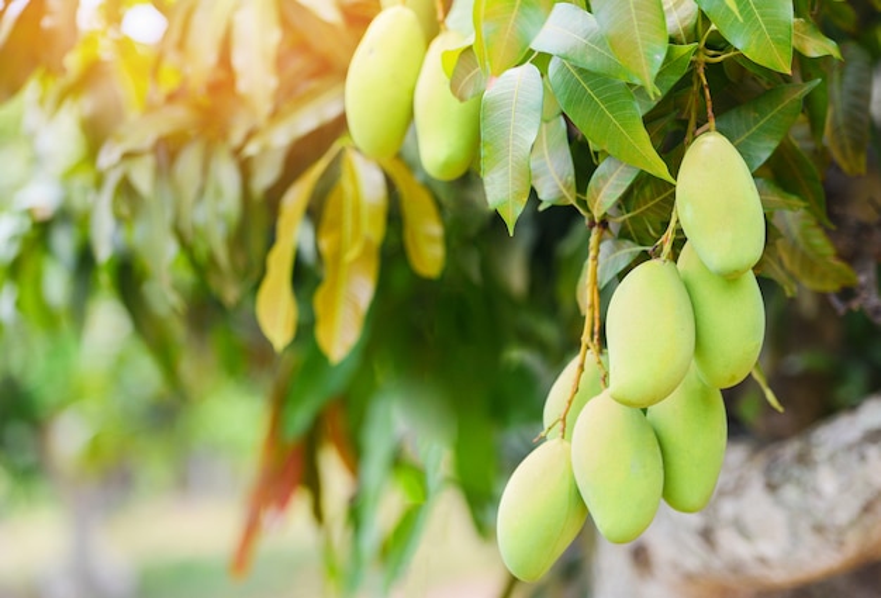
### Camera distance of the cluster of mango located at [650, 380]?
96 cm

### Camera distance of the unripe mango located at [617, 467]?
98 cm

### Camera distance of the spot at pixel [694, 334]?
98 cm

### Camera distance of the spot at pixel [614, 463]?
98 cm

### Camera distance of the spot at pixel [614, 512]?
99 cm

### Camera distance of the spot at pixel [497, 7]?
98 cm

